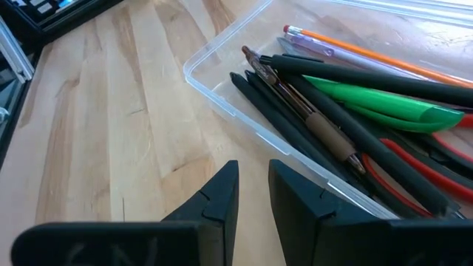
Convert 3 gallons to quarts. 3 gallons is 12 quarts.
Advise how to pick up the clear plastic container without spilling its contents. Keep it level and lift it gently.
Estimate the camera's range to the object seen at (369, 100). Answer in inches. 5.3 in
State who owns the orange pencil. Can't tell from the photo.
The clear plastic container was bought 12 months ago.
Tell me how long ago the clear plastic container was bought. It was bought 12 months ago.
For my lab report, what is the width of the object seen at (369, 100) in inches? 0.7 in
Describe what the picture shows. A dark two-fingered gripper is above a wooden surface, next to a clear plastic container full of pens, a pencil and other items.
